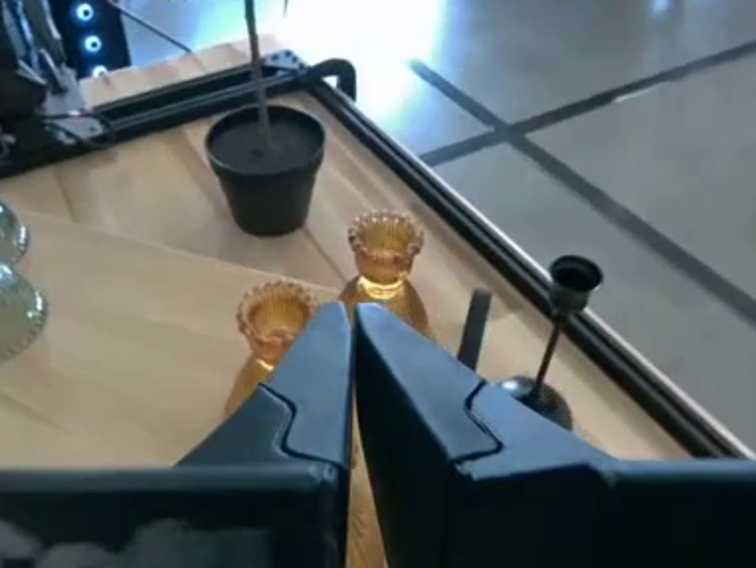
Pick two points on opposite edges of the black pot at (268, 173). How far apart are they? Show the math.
Actual size ≈ 9.8 cm
Edges: (214, 170), (317, 170)
Size in the image = 317 − 214 = 103 px
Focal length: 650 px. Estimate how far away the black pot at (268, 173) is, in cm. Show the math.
Distance from the camera = focal length × actual size / size in the image = 650 × 9.8 / 103 = 61.8 cm
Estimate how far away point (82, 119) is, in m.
0.806
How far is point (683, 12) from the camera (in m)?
2.984
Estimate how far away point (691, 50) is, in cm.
271.6
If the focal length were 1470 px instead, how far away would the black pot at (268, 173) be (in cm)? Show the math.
Distance from the camera = focal length × actual size / size in the image = 1470 × 9.8 / 103 = 139.9 cm
